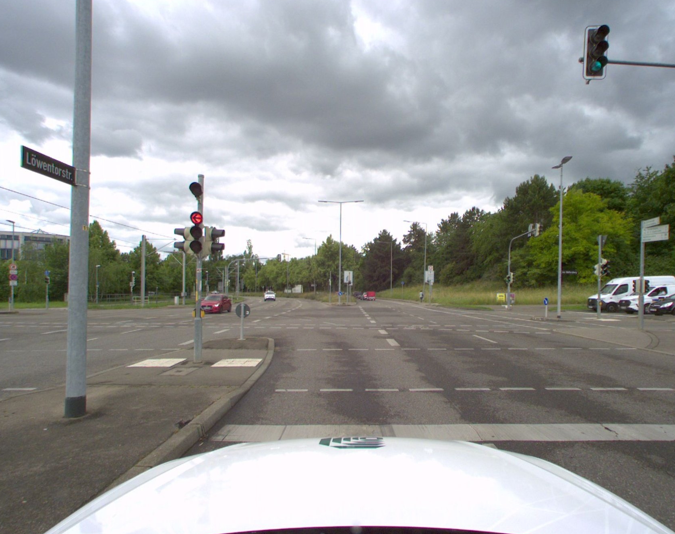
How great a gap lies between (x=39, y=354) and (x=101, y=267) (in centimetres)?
4903

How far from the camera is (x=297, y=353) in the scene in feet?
30.9

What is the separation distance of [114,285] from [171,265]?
22200 mm

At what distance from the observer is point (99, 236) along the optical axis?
209 feet

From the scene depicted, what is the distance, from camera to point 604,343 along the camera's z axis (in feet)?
35.2

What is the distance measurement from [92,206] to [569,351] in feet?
32.9

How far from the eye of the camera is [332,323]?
18.7 m

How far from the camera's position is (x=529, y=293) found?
43.3m

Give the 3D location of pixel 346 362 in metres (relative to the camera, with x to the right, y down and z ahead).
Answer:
(0.21, 2.03, 8.26)

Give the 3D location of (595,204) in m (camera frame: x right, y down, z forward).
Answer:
(30.28, -7.14, 45.60)

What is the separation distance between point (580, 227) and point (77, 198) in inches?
2056

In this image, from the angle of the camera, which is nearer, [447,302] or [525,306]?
[525,306]

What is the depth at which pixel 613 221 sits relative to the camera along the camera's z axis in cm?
4563

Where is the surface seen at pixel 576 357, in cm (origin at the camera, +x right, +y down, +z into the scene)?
(529, 199, 843)

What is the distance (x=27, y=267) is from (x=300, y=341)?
48.8 metres

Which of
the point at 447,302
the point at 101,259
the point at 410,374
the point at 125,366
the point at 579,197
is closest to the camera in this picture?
the point at 410,374

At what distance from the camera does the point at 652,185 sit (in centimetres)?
5262

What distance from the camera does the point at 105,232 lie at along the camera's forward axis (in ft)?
214

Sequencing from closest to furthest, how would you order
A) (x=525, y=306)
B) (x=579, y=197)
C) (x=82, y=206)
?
(x=82, y=206) → (x=525, y=306) → (x=579, y=197)

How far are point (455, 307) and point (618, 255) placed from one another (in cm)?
2400

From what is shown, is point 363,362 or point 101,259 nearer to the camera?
point 363,362

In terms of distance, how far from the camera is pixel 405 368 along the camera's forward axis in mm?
7496
